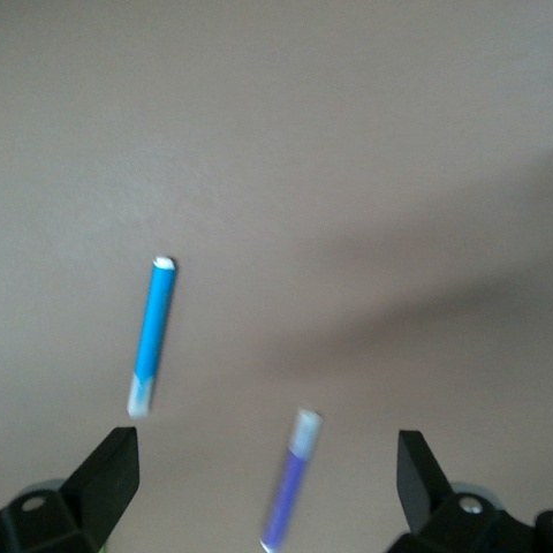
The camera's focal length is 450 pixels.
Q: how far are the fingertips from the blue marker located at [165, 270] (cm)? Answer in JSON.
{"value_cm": 21.4}
